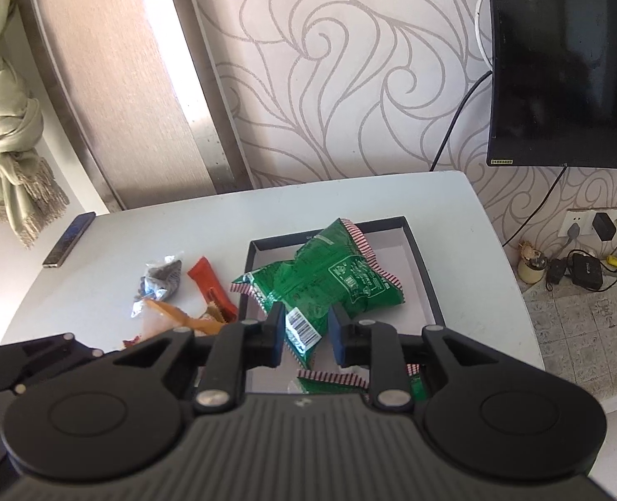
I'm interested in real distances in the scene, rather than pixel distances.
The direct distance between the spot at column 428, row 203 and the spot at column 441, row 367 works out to 34.0 cm.
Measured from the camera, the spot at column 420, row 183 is 40.4 cm away.
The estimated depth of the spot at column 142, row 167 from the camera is 54.1 cm.
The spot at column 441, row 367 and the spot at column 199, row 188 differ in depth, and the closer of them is the spot at column 441, row 367.
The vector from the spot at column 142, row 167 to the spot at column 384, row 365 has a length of 61.9 cm.
